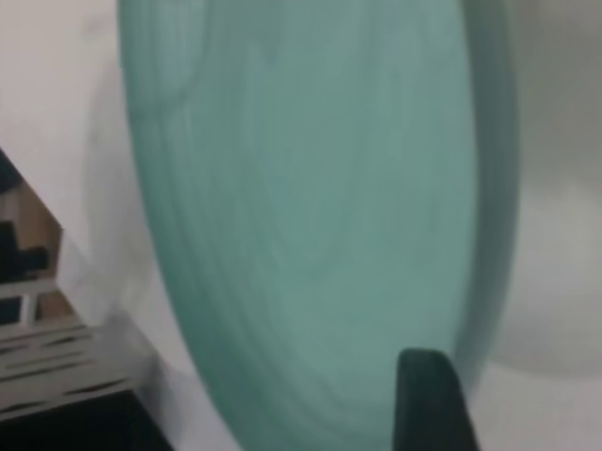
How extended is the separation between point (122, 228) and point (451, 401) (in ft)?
1.491

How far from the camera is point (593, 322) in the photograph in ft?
0.893

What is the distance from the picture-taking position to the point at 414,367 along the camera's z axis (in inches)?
4.61

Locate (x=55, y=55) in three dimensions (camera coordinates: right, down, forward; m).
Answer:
(-0.193, -0.134, 0.596)

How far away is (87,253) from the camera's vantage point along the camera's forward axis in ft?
1.917

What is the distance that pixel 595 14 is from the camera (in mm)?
260

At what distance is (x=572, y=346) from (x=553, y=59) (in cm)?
10.2

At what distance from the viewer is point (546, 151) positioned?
0.280 metres

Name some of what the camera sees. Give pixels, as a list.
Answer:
- plate [306, 209]

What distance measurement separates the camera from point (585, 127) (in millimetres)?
268

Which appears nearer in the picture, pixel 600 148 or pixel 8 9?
pixel 600 148

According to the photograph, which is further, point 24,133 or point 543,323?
point 24,133

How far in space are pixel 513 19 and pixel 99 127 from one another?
346mm

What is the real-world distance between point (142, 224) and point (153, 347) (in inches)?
3.33

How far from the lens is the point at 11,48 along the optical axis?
2.183 feet

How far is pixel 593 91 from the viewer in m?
0.264

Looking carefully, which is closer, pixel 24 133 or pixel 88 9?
pixel 88 9

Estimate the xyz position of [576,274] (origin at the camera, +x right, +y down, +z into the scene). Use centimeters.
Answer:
(9.7, 1.7, 27.6)
